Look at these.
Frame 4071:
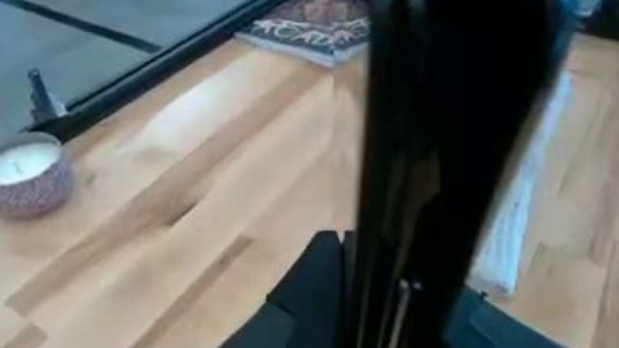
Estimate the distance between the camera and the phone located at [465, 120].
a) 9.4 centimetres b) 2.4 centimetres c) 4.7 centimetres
c) 4.7 centimetres

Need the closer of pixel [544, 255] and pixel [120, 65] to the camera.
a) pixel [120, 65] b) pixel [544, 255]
b) pixel [544, 255]

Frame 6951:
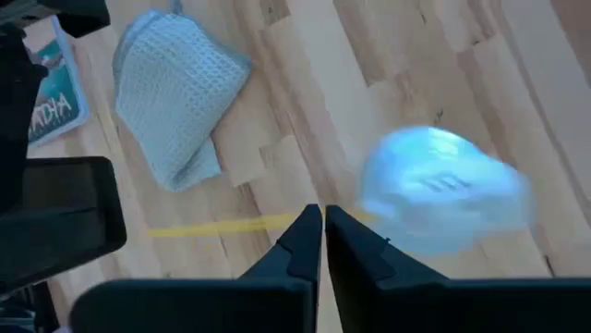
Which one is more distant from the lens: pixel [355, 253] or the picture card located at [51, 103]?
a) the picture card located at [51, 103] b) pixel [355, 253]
a) the picture card located at [51, 103]

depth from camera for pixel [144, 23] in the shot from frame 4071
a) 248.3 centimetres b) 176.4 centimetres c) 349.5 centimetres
a) 248.3 centimetres

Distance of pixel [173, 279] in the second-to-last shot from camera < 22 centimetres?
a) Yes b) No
b) No

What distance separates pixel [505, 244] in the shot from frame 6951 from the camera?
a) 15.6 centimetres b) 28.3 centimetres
b) 28.3 centimetres

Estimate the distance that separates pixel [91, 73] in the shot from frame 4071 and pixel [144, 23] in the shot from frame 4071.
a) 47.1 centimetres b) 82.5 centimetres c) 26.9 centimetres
a) 47.1 centimetres

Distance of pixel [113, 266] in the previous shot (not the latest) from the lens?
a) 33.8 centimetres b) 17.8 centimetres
a) 33.8 centimetres

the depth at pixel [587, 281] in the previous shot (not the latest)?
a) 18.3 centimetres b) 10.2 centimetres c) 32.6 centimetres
c) 32.6 centimetres

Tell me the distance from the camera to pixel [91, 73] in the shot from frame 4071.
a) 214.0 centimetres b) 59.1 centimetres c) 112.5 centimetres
a) 214.0 centimetres

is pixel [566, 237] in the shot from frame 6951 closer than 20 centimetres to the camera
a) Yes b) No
b) No

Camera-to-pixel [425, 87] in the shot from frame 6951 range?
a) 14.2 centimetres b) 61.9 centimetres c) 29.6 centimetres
c) 29.6 centimetres

